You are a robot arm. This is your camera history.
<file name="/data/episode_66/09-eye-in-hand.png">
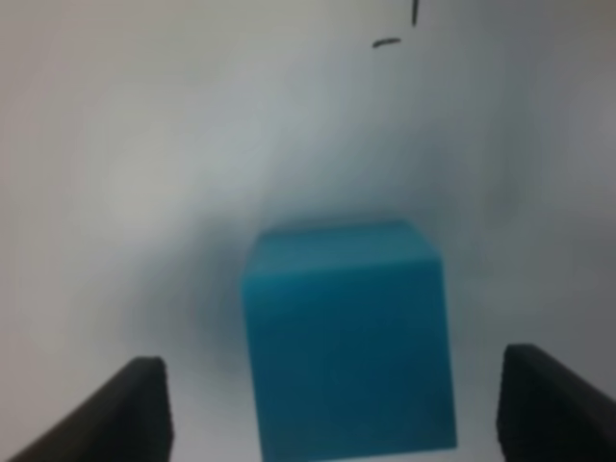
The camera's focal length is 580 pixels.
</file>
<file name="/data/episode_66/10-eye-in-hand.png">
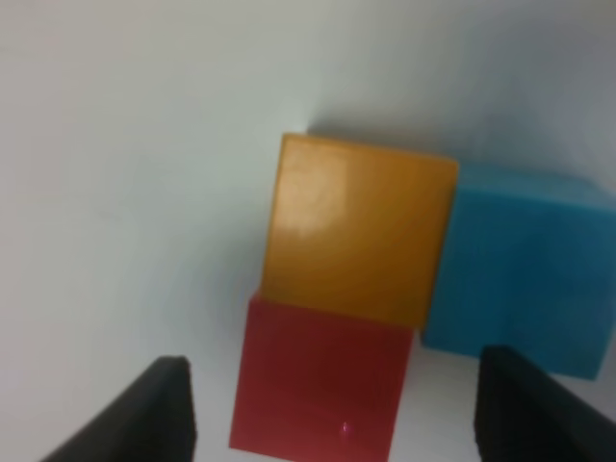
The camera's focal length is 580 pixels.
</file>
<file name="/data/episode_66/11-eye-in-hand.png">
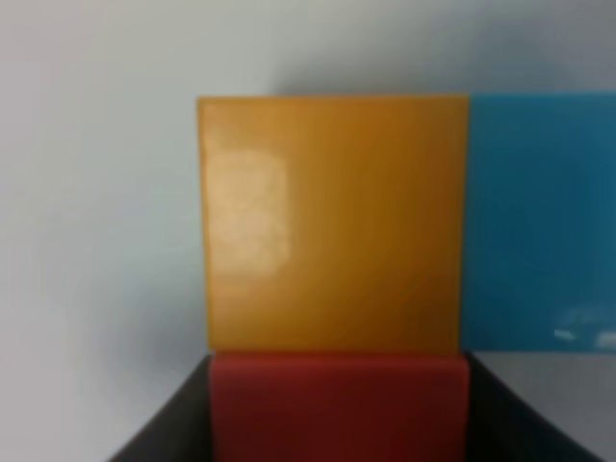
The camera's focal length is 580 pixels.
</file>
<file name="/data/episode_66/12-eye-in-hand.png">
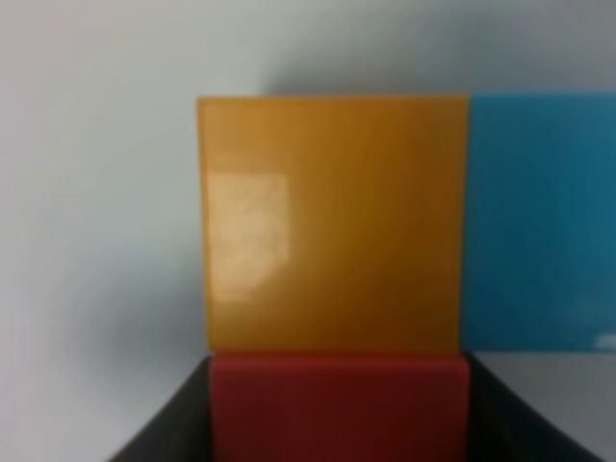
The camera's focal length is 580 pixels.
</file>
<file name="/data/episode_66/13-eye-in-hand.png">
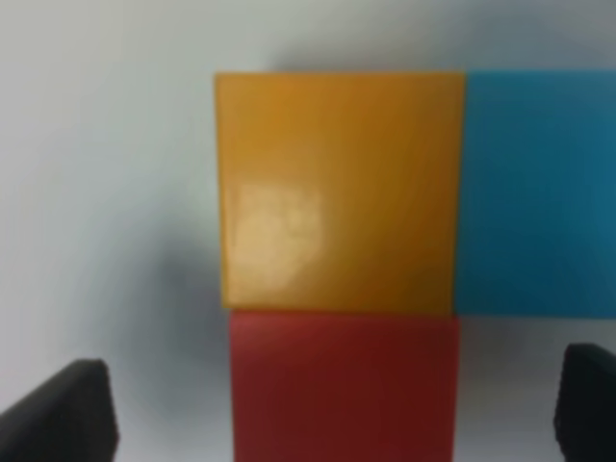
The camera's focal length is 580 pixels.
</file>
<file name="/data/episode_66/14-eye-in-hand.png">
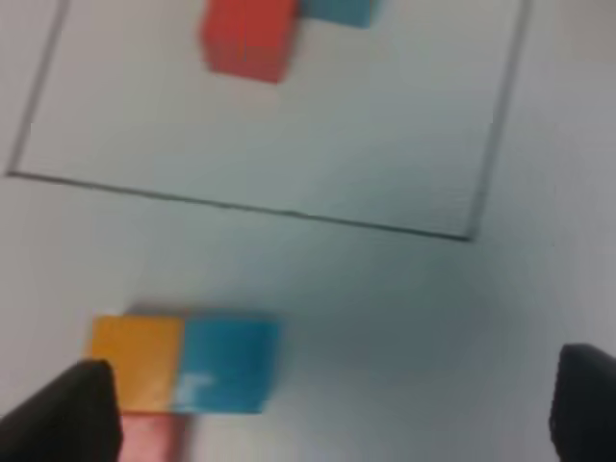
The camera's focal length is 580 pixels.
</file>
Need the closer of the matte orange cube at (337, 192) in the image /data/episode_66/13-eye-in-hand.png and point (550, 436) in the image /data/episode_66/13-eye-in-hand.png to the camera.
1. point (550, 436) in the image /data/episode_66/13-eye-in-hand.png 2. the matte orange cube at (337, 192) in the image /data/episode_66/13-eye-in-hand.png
2.
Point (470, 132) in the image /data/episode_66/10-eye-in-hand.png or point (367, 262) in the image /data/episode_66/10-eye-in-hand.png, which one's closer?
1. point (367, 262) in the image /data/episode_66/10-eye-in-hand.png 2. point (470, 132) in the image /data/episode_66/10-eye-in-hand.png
1.
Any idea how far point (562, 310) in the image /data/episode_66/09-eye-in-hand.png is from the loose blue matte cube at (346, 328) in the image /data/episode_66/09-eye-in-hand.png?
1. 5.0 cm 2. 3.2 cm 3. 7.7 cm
3.
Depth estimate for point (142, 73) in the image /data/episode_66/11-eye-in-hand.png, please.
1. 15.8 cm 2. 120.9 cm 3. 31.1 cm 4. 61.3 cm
1.
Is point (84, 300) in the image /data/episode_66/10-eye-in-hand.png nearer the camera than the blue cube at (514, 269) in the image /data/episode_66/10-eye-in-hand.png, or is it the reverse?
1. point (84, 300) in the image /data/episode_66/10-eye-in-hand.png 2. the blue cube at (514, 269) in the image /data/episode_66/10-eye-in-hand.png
2.
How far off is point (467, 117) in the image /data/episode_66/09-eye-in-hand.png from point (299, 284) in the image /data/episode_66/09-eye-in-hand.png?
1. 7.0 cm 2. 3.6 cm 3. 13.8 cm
1.
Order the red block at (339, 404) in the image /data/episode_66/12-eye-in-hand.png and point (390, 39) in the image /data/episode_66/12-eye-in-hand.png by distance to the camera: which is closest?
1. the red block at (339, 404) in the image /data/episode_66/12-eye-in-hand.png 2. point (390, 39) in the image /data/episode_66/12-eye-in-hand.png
1.
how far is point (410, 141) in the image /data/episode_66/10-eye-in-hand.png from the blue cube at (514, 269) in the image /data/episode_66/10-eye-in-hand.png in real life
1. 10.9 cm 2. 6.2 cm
2.
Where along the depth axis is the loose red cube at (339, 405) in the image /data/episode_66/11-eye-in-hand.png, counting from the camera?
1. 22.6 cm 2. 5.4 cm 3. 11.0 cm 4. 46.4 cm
3.
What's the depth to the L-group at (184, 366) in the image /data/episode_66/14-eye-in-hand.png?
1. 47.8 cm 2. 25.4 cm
2.
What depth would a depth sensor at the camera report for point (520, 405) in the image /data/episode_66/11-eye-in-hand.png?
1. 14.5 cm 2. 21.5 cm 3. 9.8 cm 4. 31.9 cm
3.
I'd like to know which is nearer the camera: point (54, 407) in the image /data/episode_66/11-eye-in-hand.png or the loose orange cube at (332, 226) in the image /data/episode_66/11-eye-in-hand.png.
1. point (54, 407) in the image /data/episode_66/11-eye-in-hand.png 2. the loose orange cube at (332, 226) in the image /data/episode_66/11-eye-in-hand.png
2.
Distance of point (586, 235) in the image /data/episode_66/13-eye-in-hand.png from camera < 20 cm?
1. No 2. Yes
2.
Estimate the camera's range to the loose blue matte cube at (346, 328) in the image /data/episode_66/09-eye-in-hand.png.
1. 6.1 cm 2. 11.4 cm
2.
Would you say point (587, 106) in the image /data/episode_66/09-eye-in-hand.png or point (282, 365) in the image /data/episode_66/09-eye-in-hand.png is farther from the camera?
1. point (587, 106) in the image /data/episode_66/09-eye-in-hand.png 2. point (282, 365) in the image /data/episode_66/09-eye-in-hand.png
1.
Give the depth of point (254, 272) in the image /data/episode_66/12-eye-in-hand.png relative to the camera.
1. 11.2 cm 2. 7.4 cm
1.
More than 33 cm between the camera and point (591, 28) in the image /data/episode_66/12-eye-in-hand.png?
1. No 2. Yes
1.
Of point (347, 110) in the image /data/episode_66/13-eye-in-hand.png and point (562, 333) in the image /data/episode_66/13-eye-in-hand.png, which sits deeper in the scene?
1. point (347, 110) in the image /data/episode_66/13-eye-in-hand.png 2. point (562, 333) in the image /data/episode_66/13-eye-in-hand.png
2.
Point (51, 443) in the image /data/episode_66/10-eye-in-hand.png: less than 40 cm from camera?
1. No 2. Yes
2.
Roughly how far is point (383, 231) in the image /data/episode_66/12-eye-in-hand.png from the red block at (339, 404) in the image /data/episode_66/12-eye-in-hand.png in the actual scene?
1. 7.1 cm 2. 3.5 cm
2.
